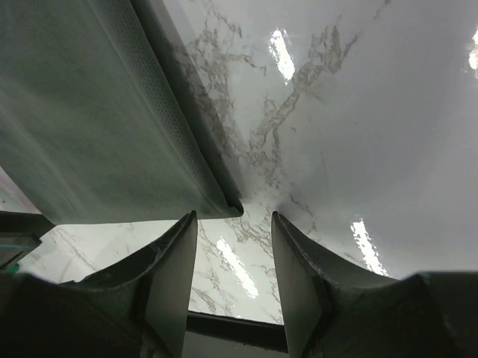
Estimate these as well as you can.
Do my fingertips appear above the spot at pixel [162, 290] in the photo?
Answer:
yes
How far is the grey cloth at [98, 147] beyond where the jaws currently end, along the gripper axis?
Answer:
4.9 centimetres
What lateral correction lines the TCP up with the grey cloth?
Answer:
8.2 centimetres left
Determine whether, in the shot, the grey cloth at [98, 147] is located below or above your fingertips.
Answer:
above
